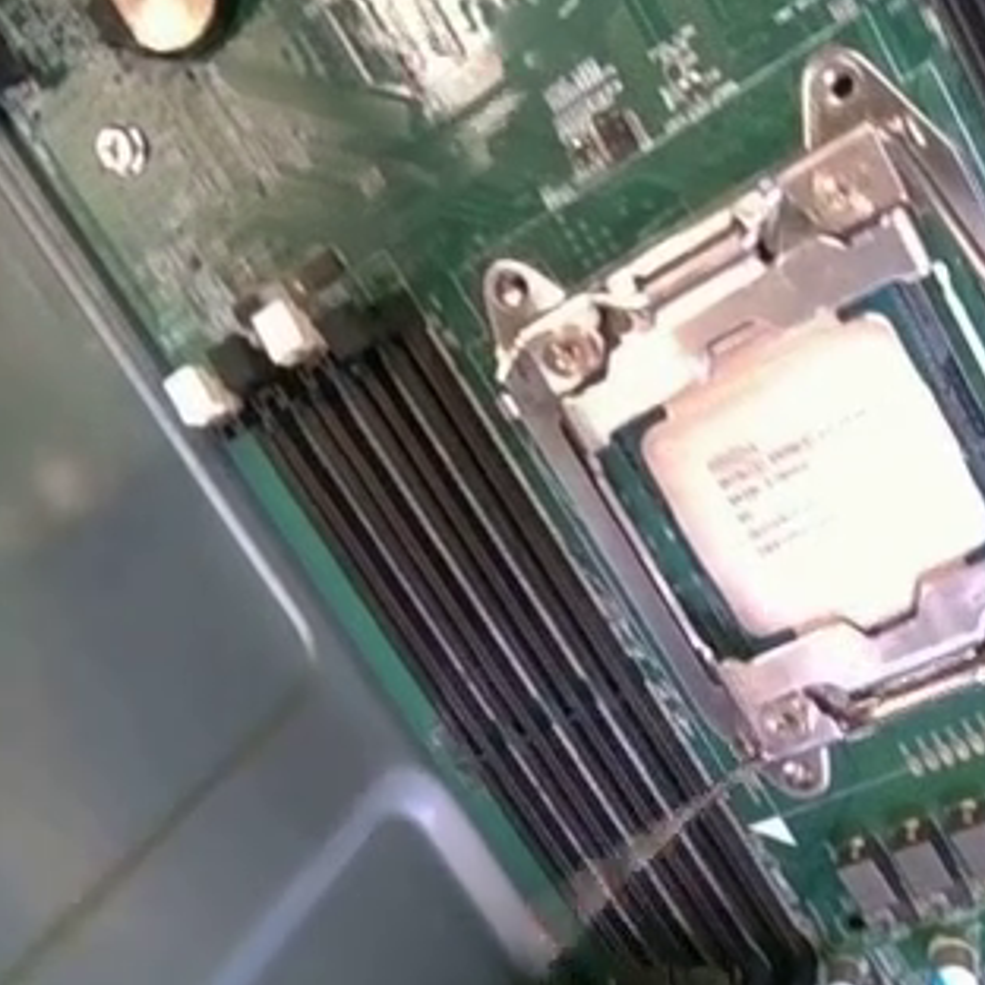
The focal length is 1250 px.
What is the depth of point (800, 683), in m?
0.20
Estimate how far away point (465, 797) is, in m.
0.24
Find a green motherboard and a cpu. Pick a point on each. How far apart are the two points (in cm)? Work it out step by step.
Green motherboard: pixel (516, 42), depth ≈ 18.0 cm
Cpu: pixel (828, 497), depth ≈ 18.6 cm
Difference across the image ≈ 8.0 cm
Depth difference = 18.6 − 18.0 = 0.6 cm
Total distance = √(difference across the image² + depth difference²) = √(8.0² + 0.6²) = 8.0 cm
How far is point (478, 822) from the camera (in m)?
0.24
